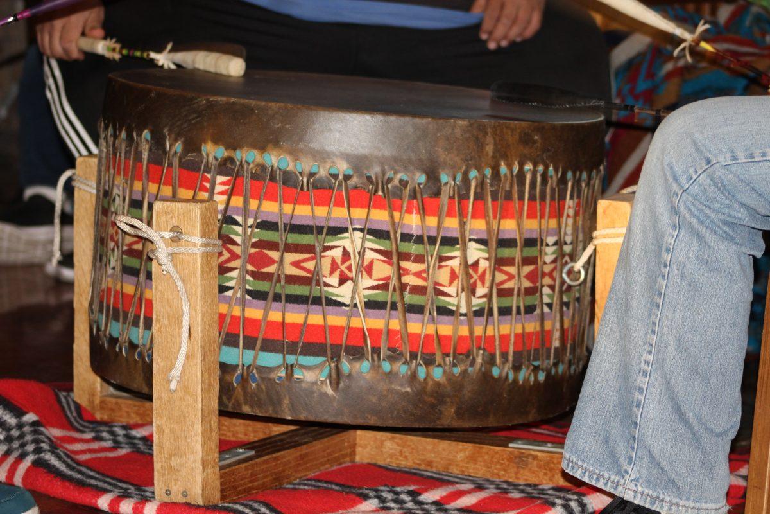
Prompt: So how far away from us is the spot at pixel (x=245, y=402) in this picture (meters)? Roughly is fine.
Response: 2.1

Prompt: Measure how far the vertical wooden post at (x=199, y=369) and the large powwow drum at (x=355, y=243) are from each other. I need it in meters. Roughly is fine.
Response: 0.3

Prompt: Along the viewing direction, how far away is the spot at pixel (x=652, y=306) (meters)? Roughly is fine.
Response: 1.9

Prompt: I need to know: is the large powwow drum at (x=355, y=243) over 4 m from the camera?
Response: no

Prompt: the camera and the vertical wooden post at (x=199, y=369) less than 1 m apart?
Response: no

Prompt: i need the depth for the white rope tie at (x=170, y=270)
I need it in meters. Roughly is fine.
Response: 2.0

